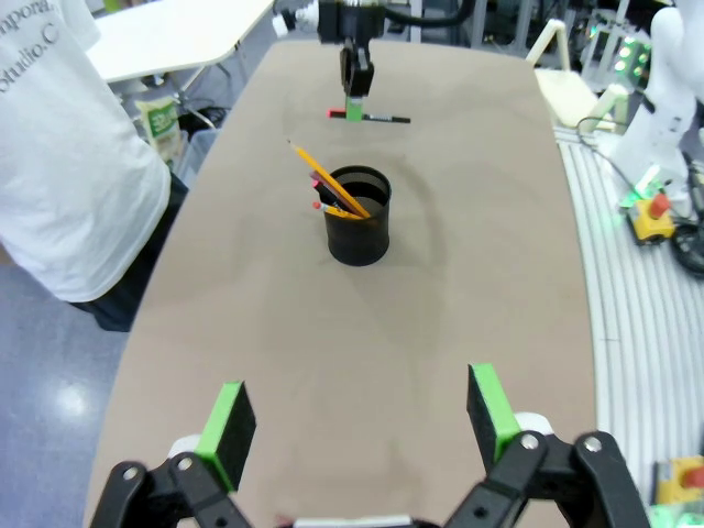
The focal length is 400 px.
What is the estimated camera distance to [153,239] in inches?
28.65

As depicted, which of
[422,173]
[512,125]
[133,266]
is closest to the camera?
[422,173]

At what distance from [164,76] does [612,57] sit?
328.8cm

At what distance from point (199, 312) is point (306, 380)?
16.9 cm

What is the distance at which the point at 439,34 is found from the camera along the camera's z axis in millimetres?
2524

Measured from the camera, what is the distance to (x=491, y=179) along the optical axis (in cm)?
58.0

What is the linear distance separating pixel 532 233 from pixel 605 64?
2578mm

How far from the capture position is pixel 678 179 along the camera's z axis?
66.7 cm

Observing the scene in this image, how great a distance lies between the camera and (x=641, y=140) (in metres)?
0.646

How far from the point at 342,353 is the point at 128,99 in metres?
2.953

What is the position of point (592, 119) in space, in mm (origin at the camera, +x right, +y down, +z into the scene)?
(610, -387, 841)

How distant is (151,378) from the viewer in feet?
1.476

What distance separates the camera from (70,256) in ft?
1.799

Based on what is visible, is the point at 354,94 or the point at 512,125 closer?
the point at 354,94

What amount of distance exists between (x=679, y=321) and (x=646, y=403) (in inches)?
7.61

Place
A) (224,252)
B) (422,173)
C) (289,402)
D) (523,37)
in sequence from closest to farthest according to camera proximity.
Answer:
(289,402) < (224,252) < (422,173) < (523,37)

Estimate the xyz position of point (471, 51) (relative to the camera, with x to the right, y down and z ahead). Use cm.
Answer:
(26.5, -49.3, 77.6)

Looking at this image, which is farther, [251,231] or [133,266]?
[133,266]

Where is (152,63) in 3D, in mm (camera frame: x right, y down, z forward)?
(-523, -542, 852)

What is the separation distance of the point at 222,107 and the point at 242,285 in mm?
2187

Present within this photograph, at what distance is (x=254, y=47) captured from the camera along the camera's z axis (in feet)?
8.815

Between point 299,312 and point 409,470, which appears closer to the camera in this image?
point 409,470

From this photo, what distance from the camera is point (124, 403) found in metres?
0.434
